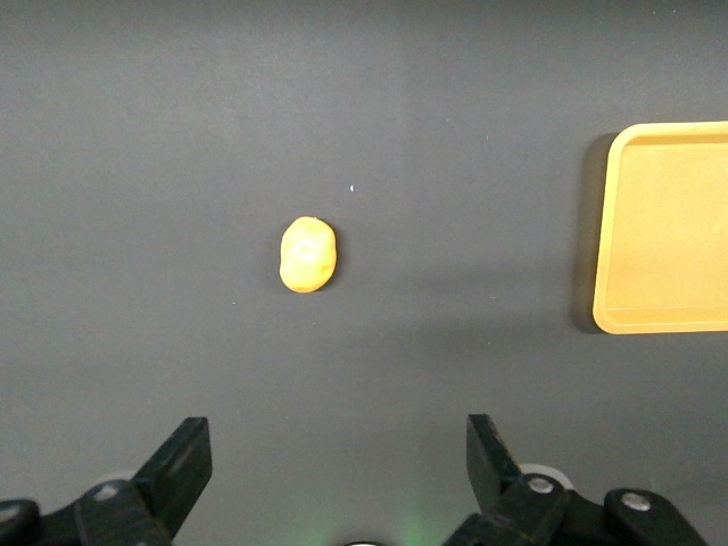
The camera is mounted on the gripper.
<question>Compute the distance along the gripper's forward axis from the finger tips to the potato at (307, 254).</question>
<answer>Close to 14.5 in.</answer>
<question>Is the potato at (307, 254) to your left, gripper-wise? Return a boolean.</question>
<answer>true</answer>
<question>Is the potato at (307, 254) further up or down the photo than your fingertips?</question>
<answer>In the photo, the potato at (307, 254) appears further up.</answer>
